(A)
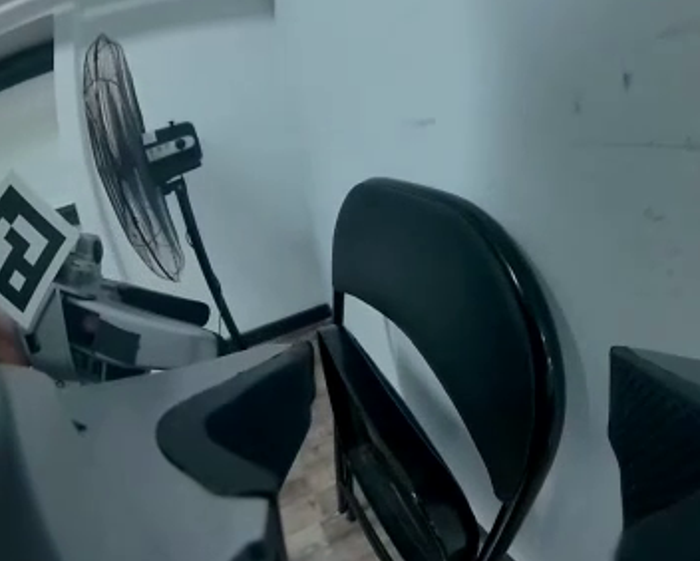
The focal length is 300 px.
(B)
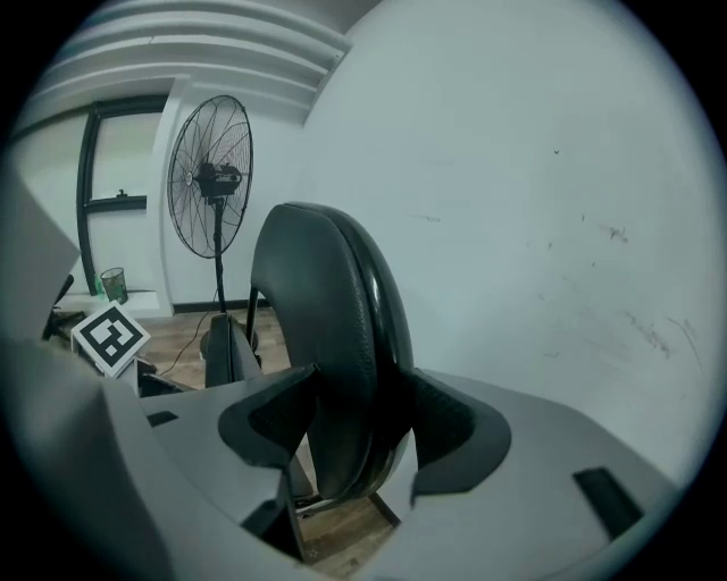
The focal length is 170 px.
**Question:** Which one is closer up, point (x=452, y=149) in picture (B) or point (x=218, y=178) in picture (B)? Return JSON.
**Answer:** {"answer": "point (x=452, y=149) in picture (B)"}

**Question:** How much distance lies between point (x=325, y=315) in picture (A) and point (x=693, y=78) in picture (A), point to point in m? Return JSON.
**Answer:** {"answer_m": 1.767}

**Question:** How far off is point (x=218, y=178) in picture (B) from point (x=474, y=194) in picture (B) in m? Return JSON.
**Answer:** {"answer_m": 0.968}

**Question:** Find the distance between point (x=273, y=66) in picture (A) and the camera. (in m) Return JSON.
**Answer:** {"answer_m": 1.171}

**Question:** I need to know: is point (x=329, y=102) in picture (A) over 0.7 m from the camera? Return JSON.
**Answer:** {"answer": false}

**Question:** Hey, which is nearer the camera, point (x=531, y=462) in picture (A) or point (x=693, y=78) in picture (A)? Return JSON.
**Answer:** {"answer": "point (x=693, y=78) in picture (A)"}

